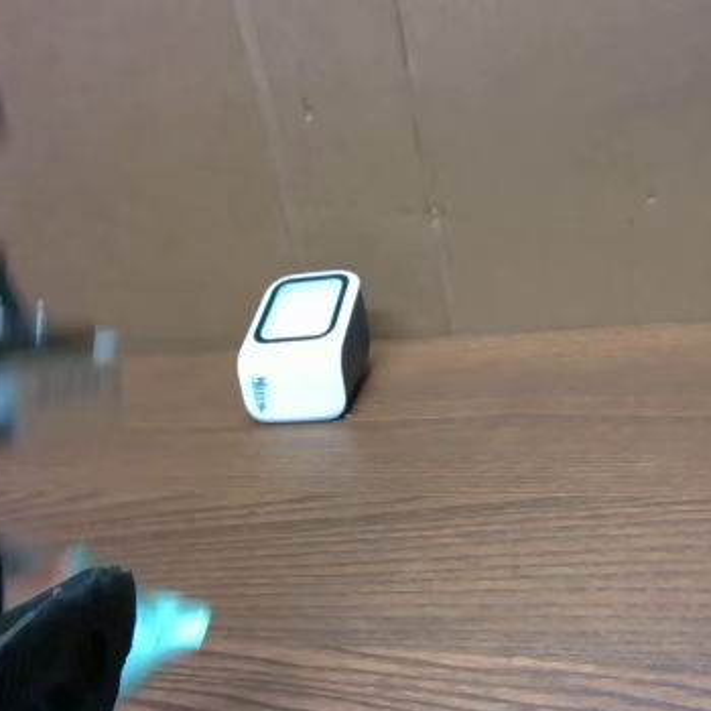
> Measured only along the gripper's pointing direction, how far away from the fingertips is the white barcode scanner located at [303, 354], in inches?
15.7 in
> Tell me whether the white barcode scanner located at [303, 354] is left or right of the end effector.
Left
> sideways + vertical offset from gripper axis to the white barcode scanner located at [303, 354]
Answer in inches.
Left 4.6 in, then down 5.4 in
